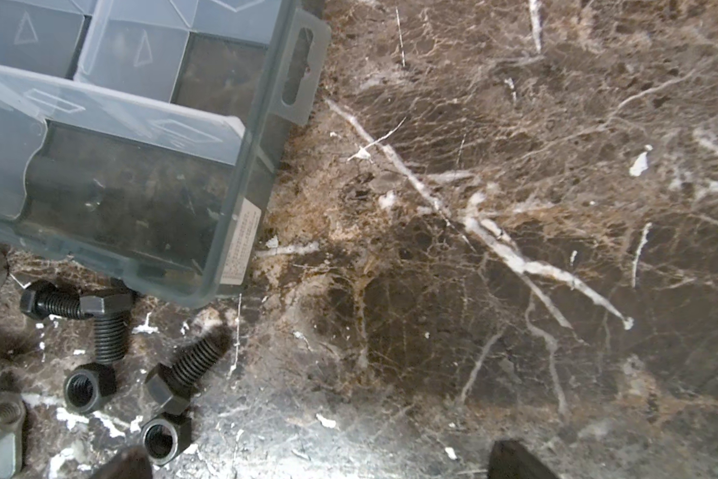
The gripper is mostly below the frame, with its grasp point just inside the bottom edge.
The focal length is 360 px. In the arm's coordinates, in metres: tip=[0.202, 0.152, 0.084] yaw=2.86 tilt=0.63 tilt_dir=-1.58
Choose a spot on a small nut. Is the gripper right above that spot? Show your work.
Small nut: pixel (166, 433)
Spot straight below the gripper: (349, 395)
Error right in the image ≈ -0.093 m
Error up in the image ≈ -0.020 m
Image right, in the arm's axes = (cos(yaw), sin(yaw)) = (cos(2.86), sin(2.86)) = (-0.961, 0.278)
Image up, in the arm's axes = (-sin(yaw), cos(yaw)) = (-0.278, -0.961)
Move = error right · image right + error up · image up = -0.093 · (-0.961, 0.278) + (-0.020) · (-0.278, -0.961) = (0.095, -0.007) m
Goal = tip + move = (0.202, 0.152) + (0.095, -0.007) = (0.297, 0.145) m
Distance to move = √(0.095² + (-0.007)²) = 0.095 m
Lined up (within 0.02 m)? 0.095 ≥ 0.02, so no
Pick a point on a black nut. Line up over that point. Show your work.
Black nut: pixel (89, 385)
Spot straight below the gripper: (349, 395)
Error right in the image ≈ -0.140 m
Error up in the image ≈ 0.001 m
Image right, in the arm's axes = (cos(yaw), sin(yaw)) = (cos(2.86), sin(2.86)) = (-0.961, 0.278)
Image up, in the arm's axes = (-sin(yaw), cos(yaw)) = (-0.278, -0.961)
Move = error right · image right + error up · image up = -0.140 · (-0.961, 0.278) + 0.001 · (-0.278, -0.961) = (0.134, -0.040) m
Goal = tip + move = (0.202, 0.152) + (0.134, -0.040) = (0.336, 0.112) m
Distance to move = √(0.134² + (-0.040)²) = 0.140 m
Lined up to begin with (within 0.02 m)? 0.140 ≥ 0.02, so no
